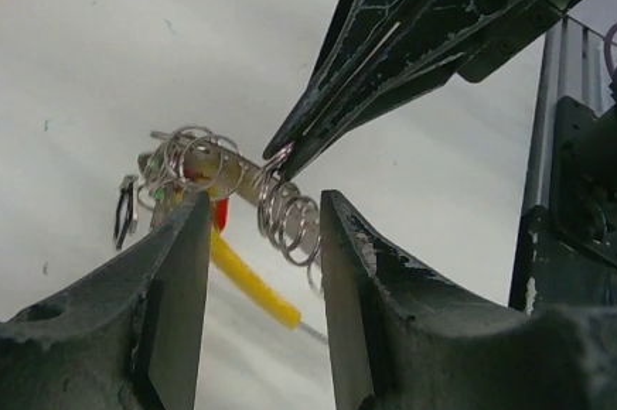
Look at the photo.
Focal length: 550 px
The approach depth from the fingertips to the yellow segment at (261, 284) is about 2.7 centimetres.
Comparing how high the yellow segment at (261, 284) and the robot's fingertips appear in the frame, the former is lower.
